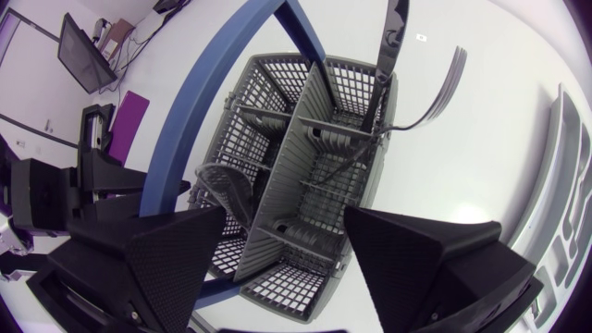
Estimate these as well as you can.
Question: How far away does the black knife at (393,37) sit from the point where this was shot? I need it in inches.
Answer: 4.6 in from the camera.

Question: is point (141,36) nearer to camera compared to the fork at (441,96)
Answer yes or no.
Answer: No

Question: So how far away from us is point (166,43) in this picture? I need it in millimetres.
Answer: Depth: 563 mm.

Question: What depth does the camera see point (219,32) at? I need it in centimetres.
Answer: Depth: 7.8 cm.

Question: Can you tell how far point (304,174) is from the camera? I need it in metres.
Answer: Close to 0.237 m.

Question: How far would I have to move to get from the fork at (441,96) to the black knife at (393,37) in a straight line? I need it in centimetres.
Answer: 5.9 cm

